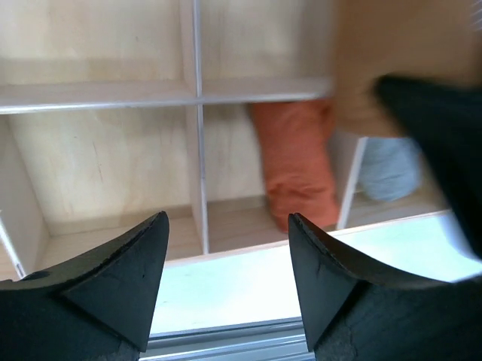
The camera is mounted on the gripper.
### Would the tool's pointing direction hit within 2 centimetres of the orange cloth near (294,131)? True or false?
False

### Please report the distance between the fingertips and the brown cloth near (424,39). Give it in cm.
10.8 centimetres away.

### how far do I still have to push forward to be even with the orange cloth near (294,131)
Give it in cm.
The orange cloth near (294,131): 7.1 centimetres.

